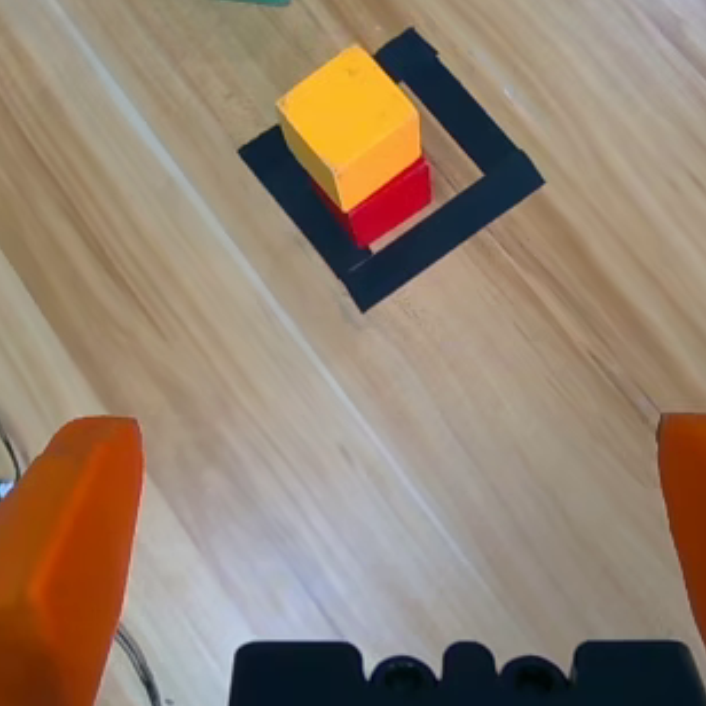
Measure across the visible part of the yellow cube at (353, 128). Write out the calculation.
Real span: about 5.0 cm
Edge pixels: (313, 74), (391, 178)
Apparent span = sqrt((391 - 313)^2 + (178 - 74)^2) = 130 px
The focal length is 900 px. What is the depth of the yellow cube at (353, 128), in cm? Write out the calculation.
Distance = focal length * real span / apparent span = 900 * 5.0 / 130 = 34.6 cm
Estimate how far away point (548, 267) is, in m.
0.398
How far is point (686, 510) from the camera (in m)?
0.135
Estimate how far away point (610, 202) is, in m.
0.401
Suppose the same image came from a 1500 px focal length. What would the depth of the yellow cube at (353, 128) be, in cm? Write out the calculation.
Distance = focal length * real span / apparent span = 1500 * 5.0 / 130 = 57.7 cm
